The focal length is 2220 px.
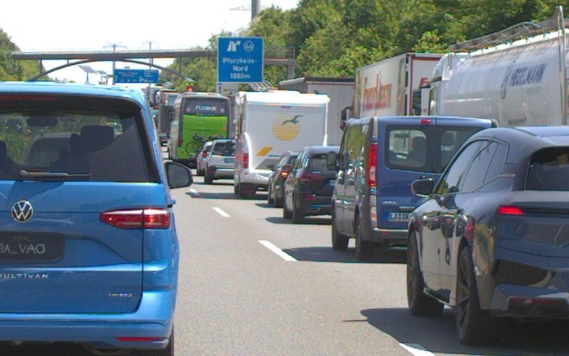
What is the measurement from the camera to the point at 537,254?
1608 cm

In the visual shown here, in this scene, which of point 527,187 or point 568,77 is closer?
point 527,187

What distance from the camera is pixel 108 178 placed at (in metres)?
13.0

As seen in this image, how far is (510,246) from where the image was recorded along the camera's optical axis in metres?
16.2

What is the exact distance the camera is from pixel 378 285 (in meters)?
24.1

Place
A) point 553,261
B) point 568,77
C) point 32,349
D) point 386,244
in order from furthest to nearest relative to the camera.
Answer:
point 568,77
point 386,244
point 553,261
point 32,349

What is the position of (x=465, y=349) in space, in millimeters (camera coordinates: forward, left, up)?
(16937, -1378, -1297)

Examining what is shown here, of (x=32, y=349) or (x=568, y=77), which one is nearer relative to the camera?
(x=32, y=349)

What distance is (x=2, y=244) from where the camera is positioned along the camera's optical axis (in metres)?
13.1

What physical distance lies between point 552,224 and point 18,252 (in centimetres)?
457

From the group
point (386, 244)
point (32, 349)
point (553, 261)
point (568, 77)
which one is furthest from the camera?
point (568, 77)

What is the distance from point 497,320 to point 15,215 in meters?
4.90

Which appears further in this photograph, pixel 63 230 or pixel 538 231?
pixel 538 231

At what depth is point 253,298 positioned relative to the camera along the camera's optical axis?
2135 centimetres

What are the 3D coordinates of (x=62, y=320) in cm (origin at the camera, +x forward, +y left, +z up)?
(1305, 131, -84)

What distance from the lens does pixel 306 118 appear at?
61.2m

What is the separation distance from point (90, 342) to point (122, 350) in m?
0.19

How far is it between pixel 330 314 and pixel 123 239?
6.97 metres

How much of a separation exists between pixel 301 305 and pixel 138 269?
7742 mm

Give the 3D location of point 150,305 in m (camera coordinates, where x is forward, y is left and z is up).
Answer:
(13.08, 0.79, -0.75)

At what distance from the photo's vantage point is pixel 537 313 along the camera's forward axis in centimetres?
1618

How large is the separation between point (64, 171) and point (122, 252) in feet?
1.95

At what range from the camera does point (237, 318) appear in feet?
63.4
